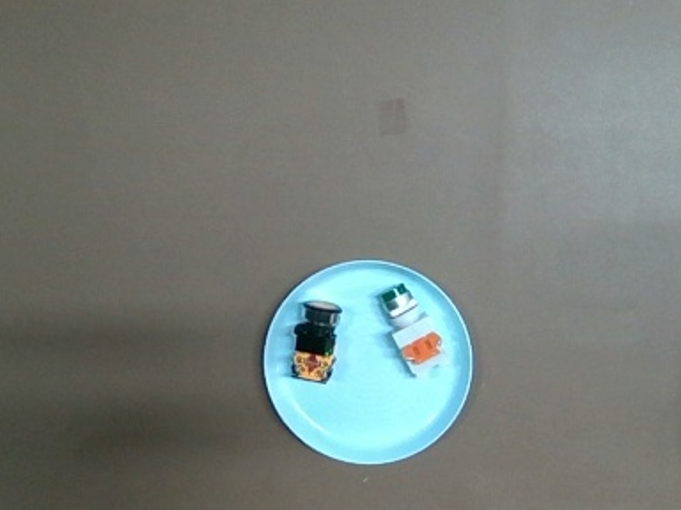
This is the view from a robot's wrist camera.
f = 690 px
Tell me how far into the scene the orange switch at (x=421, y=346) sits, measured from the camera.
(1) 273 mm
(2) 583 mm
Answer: (2) 583 mm
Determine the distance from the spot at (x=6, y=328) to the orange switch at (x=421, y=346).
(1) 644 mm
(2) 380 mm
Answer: (2) 380 mm
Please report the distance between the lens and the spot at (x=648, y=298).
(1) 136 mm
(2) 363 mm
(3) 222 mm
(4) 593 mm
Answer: (4) 593 mm
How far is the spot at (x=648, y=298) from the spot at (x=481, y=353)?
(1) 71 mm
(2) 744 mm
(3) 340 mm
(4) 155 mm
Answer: (4) 155 mm
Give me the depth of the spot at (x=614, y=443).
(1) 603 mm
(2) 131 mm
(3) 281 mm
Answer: (1) 603 mm
